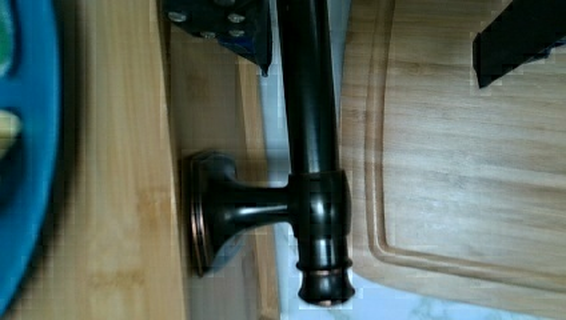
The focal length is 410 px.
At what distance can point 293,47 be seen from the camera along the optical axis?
16.9 cm

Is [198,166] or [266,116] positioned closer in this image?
[198,166]

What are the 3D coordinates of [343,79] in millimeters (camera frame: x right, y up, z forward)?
(31, 44, 235)

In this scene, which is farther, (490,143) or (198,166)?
(490,143)

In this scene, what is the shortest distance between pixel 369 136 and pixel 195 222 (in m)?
0.118

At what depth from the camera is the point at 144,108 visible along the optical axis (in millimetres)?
139

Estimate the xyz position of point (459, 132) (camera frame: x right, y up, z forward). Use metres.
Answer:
(0.093, 0.013, 0.225)

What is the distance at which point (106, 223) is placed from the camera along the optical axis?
0.471 feet

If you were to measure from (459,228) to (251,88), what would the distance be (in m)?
0.143

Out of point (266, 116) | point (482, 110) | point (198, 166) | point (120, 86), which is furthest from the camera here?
point (266, 116)

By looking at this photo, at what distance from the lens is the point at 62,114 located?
144 millimetres

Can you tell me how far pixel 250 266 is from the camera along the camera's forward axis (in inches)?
8.96

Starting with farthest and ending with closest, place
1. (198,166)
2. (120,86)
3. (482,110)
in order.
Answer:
(482,110), (198,166), (120,86)

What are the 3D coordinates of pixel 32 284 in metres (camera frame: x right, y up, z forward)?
(-0.094, -0.047, 0.151)

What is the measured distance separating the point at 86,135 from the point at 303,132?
8.1 centimetres

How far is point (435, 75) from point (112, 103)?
0.166 meters

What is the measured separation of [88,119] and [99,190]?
25 millimetres

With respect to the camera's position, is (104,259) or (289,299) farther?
(289,299)

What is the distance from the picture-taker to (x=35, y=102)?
0.129 meters

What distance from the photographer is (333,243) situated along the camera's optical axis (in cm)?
16.9

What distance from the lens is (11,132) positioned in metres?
0.135

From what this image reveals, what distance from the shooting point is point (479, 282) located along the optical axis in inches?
8.92

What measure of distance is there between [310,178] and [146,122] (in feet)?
0.221
